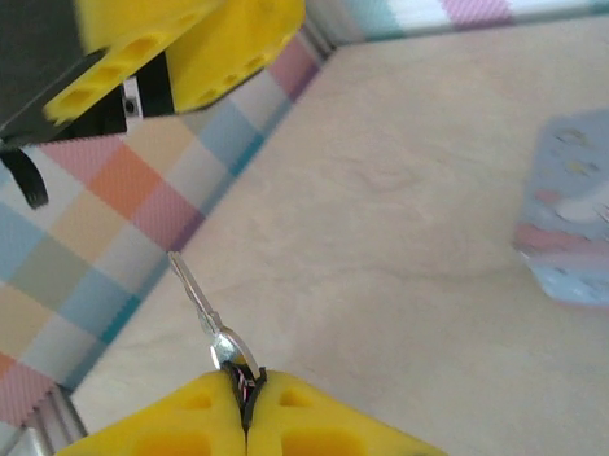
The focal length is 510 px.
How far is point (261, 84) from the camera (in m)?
0.877
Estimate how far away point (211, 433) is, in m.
0.070
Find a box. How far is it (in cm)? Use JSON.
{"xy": [594, 204], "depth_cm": 33.1}
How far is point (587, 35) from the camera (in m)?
0.525
